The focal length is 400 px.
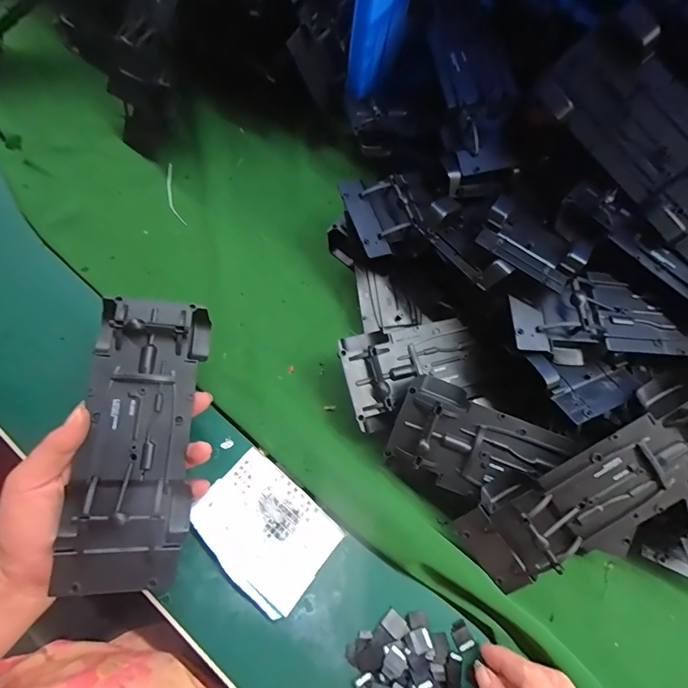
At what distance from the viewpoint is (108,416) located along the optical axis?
274 mm

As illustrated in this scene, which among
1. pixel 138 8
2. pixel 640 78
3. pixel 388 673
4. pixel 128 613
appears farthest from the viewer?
pixel 128 613

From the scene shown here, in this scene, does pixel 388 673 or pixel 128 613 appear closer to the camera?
pixel 388 673

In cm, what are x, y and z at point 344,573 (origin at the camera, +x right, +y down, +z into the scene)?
(0.0, 17.4, 30.4)

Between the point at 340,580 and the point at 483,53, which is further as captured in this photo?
the point at 483,53

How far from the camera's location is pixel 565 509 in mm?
276

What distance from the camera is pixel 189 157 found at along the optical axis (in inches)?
16.68

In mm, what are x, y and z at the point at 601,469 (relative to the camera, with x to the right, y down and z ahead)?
(175, 86, 273)

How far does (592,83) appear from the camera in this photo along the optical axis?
0.313 meters

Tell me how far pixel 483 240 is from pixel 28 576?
1.251 ft

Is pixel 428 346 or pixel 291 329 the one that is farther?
pixel 291 329

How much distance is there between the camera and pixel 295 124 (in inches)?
17.18

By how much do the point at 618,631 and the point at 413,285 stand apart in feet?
1.034

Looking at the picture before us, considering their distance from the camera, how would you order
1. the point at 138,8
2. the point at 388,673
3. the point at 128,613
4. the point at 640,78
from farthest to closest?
the point at 128,613, the point at 138,8, the point at 640,78, the point at 388,673

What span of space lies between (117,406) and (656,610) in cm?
43.2

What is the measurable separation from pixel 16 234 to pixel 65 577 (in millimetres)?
610

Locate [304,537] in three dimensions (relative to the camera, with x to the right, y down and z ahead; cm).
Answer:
(-3.0, 15.0, 31.0)

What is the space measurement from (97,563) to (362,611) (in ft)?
0.605

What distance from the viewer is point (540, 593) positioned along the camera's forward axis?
0.314 m

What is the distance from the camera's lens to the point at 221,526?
0.986ft

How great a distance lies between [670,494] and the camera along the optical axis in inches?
10.79

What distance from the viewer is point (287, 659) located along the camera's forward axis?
0.923 feet

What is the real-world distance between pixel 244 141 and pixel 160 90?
8.9cm
